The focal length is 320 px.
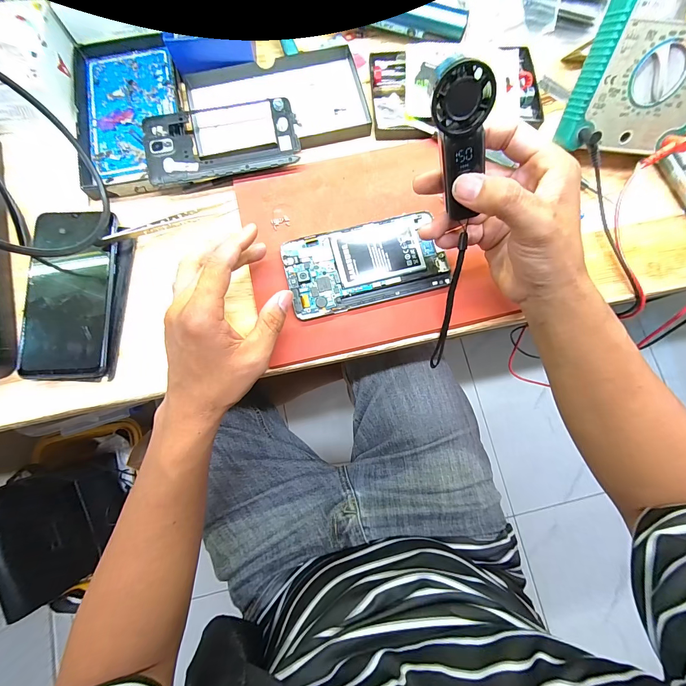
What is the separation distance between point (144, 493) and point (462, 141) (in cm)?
33.4

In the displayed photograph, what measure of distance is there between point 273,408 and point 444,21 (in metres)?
0.557

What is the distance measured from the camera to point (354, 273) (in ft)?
0.940

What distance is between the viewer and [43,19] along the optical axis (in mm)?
302

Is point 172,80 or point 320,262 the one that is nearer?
point 320,262

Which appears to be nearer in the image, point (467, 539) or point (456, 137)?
point (456, 137)

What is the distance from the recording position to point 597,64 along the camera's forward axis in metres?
0.273

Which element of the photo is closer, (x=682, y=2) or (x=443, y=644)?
(x=443, y=644)

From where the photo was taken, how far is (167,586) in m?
0.251

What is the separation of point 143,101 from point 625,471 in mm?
579

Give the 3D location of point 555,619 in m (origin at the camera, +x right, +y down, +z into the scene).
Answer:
(0.595, 0.774, 0.885)

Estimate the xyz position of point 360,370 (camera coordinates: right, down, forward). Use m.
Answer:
(0.025, 0.038, 0.435)

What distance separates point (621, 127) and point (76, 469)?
3.770 feet

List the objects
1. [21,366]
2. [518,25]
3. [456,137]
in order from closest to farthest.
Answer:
[456,137]
[21,366]
[518,25]

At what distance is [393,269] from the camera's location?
0.290 metres

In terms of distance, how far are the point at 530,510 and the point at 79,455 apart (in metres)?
1.223

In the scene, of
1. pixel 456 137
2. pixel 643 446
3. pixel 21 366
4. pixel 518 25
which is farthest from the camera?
pixel 518 25

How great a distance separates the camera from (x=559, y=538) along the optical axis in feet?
3.039

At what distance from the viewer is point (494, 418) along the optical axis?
39.05 inches

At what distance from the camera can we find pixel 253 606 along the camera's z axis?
39.9 cm

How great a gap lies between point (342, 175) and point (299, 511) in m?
0.400

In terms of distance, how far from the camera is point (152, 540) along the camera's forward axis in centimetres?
23.9

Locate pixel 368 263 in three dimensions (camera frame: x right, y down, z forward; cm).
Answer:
(2.3, -7.2, 28.9)
